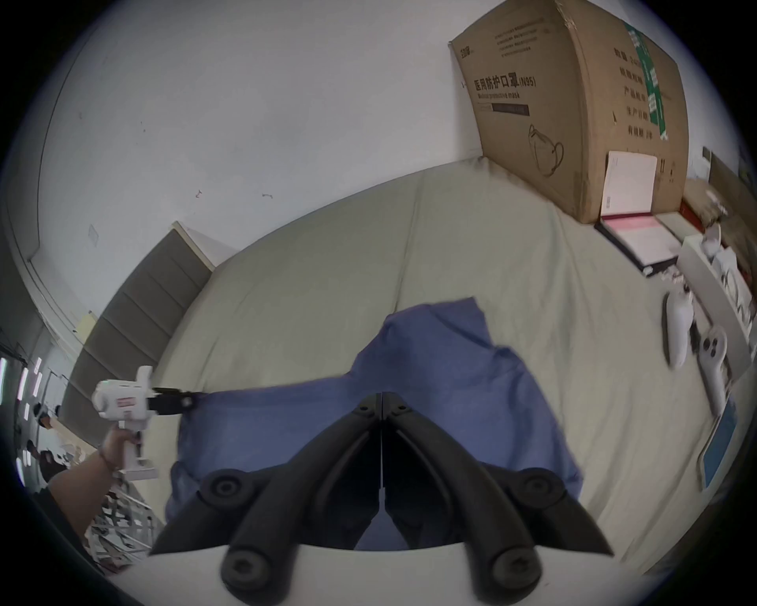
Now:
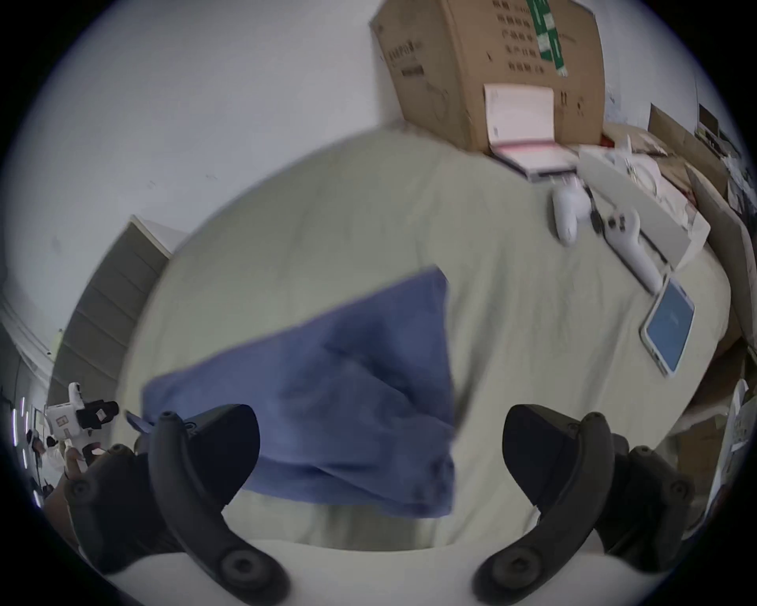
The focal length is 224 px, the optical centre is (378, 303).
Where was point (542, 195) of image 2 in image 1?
[658, 300]
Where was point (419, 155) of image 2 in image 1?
[527, 216]
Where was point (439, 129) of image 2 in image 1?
[539, 181]
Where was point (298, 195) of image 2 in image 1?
[380, 241]
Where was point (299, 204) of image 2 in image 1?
[385, 257]
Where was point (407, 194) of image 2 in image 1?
[533, 280]
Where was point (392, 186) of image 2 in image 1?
[511, 261]
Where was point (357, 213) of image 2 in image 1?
[475, 297]
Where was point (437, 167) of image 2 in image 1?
[554, 240]
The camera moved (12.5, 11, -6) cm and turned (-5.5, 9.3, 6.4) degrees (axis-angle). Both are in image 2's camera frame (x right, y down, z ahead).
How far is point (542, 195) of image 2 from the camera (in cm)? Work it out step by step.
In image 1: (658, 300)
Lens distortion: too large to triangulate
Depth by eye ≈ 28.0 cm
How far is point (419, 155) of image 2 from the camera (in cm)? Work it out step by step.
In image 1: (527, 216)
Lens distortion: too large to triangulate
Depth by eye ≈ 46.1 cm
